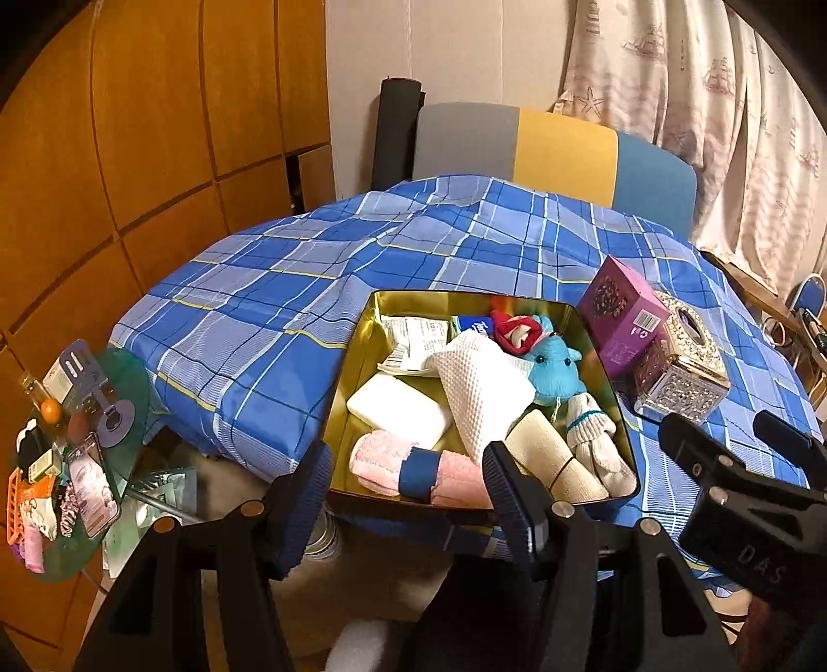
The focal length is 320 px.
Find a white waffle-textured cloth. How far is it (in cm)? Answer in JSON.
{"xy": [489, 395], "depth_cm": 26.4}
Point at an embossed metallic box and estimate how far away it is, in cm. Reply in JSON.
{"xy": [664, 374], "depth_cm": 26.4}
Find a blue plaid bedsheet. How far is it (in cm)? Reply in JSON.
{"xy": [242, 339], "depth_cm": 42.9}
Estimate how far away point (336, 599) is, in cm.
60.7
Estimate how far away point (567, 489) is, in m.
0.23
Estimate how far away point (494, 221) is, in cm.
71.5
